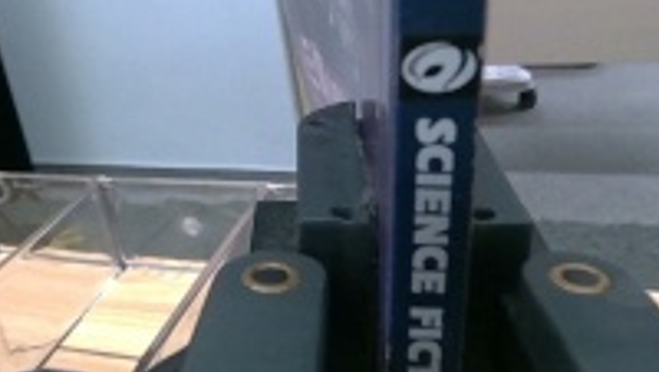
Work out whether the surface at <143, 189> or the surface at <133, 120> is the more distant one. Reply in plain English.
That's the surface at <133, 120>.
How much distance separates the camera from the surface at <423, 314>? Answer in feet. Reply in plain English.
Close to 0.2 feet.
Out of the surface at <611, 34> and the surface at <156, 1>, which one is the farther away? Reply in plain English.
The surface at <156, 1> is further away.
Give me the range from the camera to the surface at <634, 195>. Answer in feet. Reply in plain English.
Around 5.1 feet.
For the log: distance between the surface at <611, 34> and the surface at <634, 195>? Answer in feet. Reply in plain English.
That's roughly 1.3 feet.
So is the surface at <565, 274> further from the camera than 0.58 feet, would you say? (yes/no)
No
